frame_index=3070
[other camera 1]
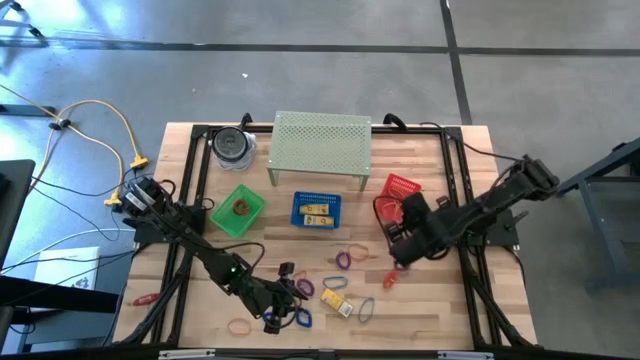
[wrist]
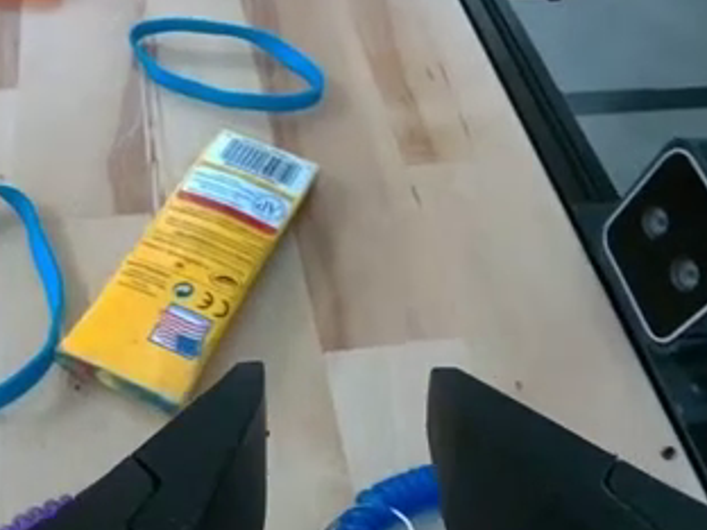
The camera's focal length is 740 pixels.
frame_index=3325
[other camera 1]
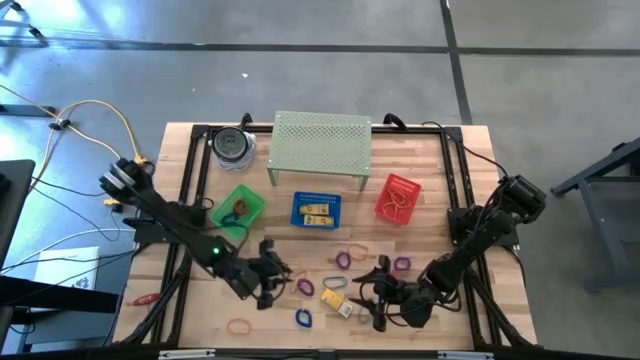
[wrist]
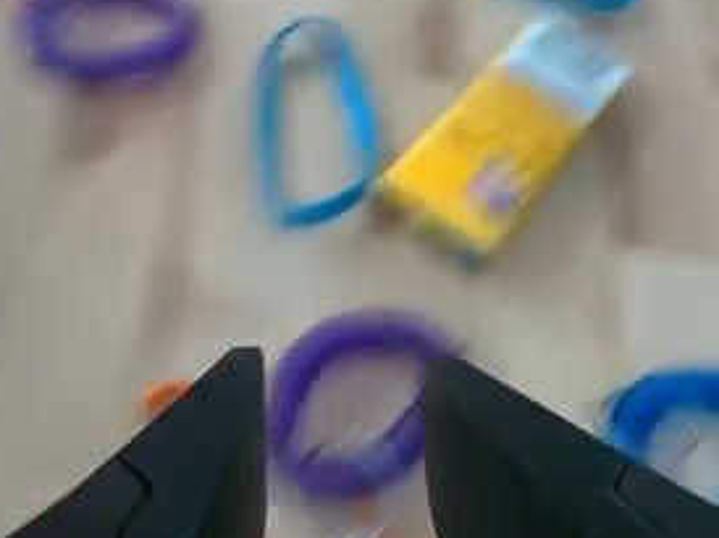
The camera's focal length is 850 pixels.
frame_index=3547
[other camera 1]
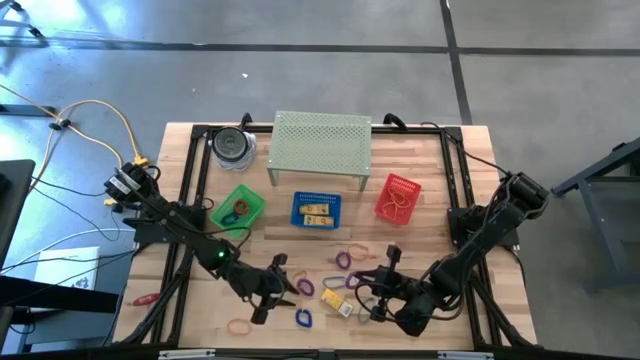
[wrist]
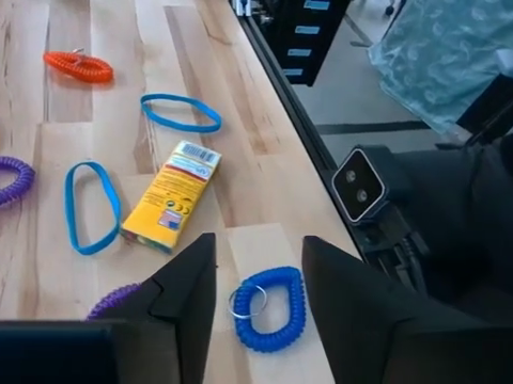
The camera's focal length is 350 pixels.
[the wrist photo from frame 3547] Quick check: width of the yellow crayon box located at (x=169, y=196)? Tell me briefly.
I'd put it at 0.036 meters.
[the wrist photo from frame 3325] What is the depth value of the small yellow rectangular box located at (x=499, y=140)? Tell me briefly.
Roughly 0.247 meters.
